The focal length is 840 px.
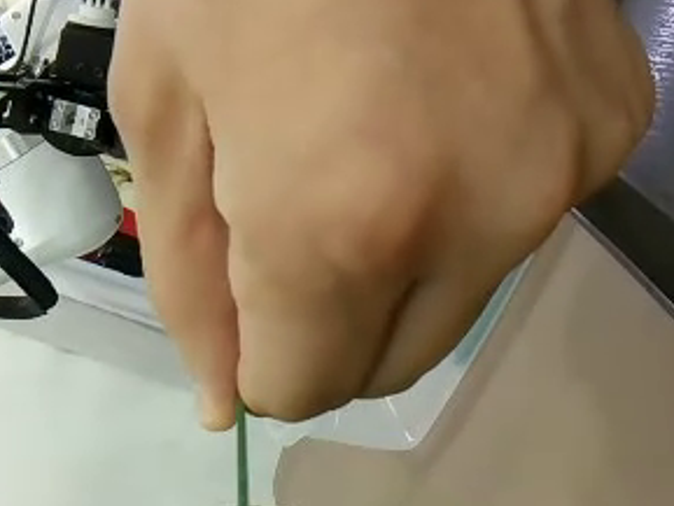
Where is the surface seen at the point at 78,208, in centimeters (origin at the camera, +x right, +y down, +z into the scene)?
(-21.4, -3.9, 67.5)

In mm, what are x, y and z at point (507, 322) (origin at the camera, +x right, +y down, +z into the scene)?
(110, 44, 532)

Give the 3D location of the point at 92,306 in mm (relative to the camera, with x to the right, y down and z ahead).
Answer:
(-573, 123, 1913)

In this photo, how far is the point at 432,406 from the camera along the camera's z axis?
22.12 inches

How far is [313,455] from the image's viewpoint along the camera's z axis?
0.75 m

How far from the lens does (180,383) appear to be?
1788mm

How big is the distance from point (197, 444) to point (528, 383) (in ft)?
4.73

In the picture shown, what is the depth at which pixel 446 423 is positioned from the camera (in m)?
0.55

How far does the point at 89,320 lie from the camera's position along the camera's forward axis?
1.85 meters

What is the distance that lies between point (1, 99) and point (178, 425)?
56.16 inches

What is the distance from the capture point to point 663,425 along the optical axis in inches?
14.49

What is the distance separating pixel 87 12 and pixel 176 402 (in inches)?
52.50

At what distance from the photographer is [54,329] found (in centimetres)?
175.5

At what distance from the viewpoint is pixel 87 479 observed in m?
1.80

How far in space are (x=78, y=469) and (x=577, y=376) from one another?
5.164ft

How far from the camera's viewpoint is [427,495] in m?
0.54
